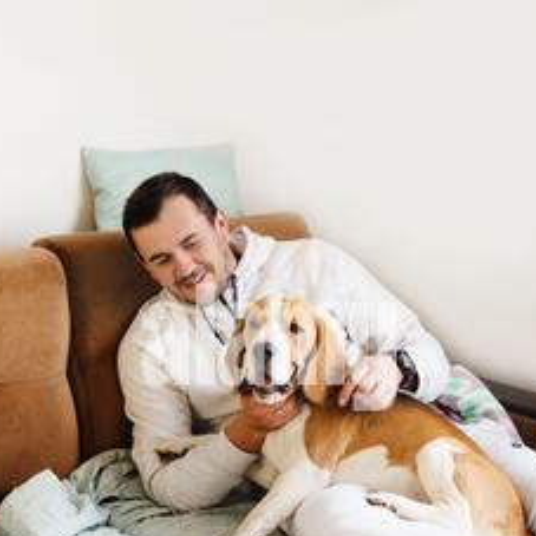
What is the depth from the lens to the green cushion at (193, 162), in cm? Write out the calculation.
Opposite edges: (86, 187), (237, 171)
True span across the line of sight ≈ 32.9 cm
Span in the image = sqrt((237 - 86)^2 + (187 - 171)^2) = 152 px
Focal length ≈ 1280 px
Depth = focal length * true span / span in the image = 1280 * 32.9 / 152 = 277.1 cm
